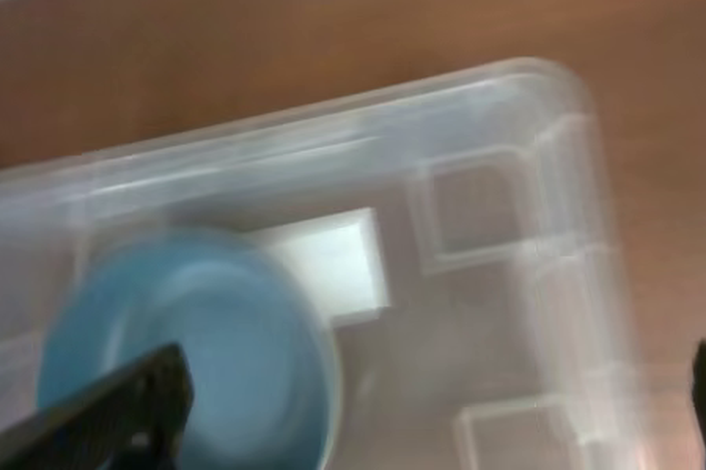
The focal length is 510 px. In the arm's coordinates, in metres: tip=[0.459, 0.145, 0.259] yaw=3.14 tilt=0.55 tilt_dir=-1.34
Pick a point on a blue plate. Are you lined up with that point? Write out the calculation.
Blue plate: at (184, 288)
Going straight down, the gripper lands at: (485, 273)
Gap right in the picture ≈ -0.214 m
Gap up in the picture ≈ -0.013 m
Picture right, in the arm's axes = (cos(yaw), sin(yaw)) = (cos(3.14), sin(3.14)) = (-1.000, 0.002)
Picture up, in the arm's axes = (-sin(yaw), cos(yaw)) = (-0.002, -1.000)
Move = gap right × picture right + gap up × picture up = -0.214 × (-1.000, 0.002) + (-0.013) × (-0.002, -1.000) = (0.214, 0.013) m
Target = tip + move = (0.459, 0.145) + (0.214, 0.013) = (0.673, 0.158) m
Length of the move = √(0.214² + 0.013²) = 0.214 m
Lined up (within 0.02 m)? 0.214 ≥ 0.02, so no
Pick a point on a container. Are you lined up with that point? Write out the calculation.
Container: at (411, 189)
Going straight down, the gripper lands at: (485, 273)
Gap right in the picture ≈ -0.053 m
Gap up in the picture ≈ 0.059 m
Picture right, in the arm's axes = (cos(yaw), sin(yaw)) = (cos(3.14), sin(3.14)) = (-1.000, 0.002)
Picture up, in the arm's axes = (-sin(yaw), cos(yaw)) = (-0.002, -1.000)
Move = gap right × picture right + gap up × picture up = -0.053 × (-1.000, 0.002) + 0.059 × (-0.002, -1.000) = (0.053, -0.059) m
Target = tip + move = (0.459, 0.145) + (0.053, -0.059) = (0.512, 0.086) m
Length of the move = √(0.053² + (-0.059)²) = 0.079 m
Lined up (within 0.02 m)? 0.079 ≥ 0.02, so no
